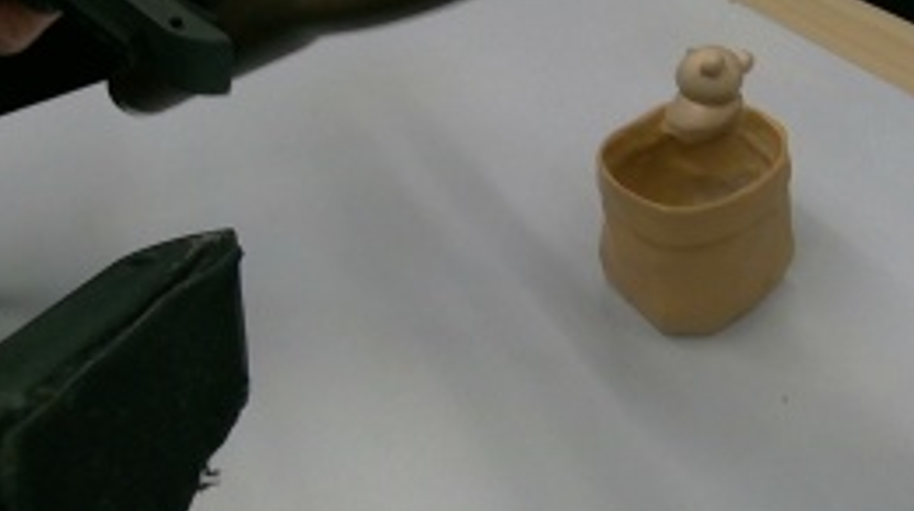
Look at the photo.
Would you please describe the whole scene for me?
A tan, open-topped container with a small animal figure at its rim stands on a pale, lightly creased surface. Dark green gripper parts reach in from the left, and a strip of light wood-coloured material runs across the top right corner.
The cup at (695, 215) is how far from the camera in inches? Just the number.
11.0
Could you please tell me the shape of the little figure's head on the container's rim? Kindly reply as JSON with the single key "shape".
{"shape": "round"}
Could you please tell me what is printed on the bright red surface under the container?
The surface under the container is actually a pale whitish grey rather than bright red, and no print is visible on it.
